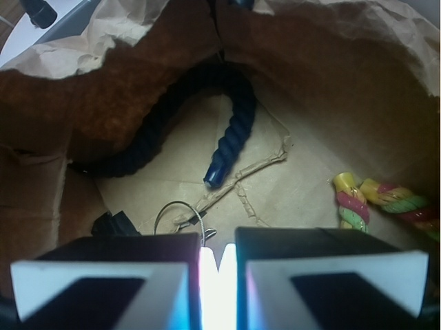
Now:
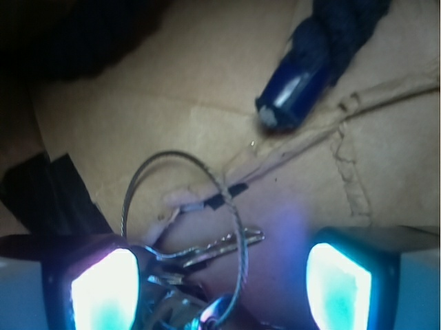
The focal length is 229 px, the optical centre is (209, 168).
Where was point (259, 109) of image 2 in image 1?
[205, 182]
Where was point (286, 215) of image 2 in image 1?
[223, 221]
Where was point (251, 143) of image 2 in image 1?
[205, 194]
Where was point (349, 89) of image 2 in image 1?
[238, 169]
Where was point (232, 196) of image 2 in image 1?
[201, 217]
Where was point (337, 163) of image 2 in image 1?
[239, 197]
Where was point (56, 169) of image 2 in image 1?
[116, 219]
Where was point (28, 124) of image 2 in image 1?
[98, 199]
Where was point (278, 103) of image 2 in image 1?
[210, 179]
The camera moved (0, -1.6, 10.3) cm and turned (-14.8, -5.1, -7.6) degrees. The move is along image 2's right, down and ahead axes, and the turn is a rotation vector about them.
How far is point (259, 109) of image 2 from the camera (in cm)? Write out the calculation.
Match in image 1: (205, 182)
Lens distortion: small
Without the rotation = (205, 182) rotated by (14.8, 5.1, 7.6) degrees = (228, 123)
Parallax in x = 228 − 259 = -31 px
Pixels from centre = 228 − 209 = 19 px
Depth = (focal length × move right − pixels from centre × move ahead) / parallax = (229 × 0 − 19 × 10.3) / (-31) = (0 − 195.7) / (-31) = -195.7 / (-31) = 6.3 cm
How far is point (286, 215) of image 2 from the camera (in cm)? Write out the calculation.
Match in image 1: (223, 221)
Lens distortion: small
Without the rotation = (223, 221) rotated by (14.8, 5.1, 7.6) degrees = (240, 164)
Parallax in y = 164 − 215 = -51 px
Pixels from centre = 164 − 168 = -4 px
Depth = (focal length × move down − pixels from centre × move ahead) / parallax = (229 × (-1.6) − (-4) × 10.3) / (-51) = (-366.4 − (-41.2)) / (-51) = -325.2 / (-51) = 6.4 cm
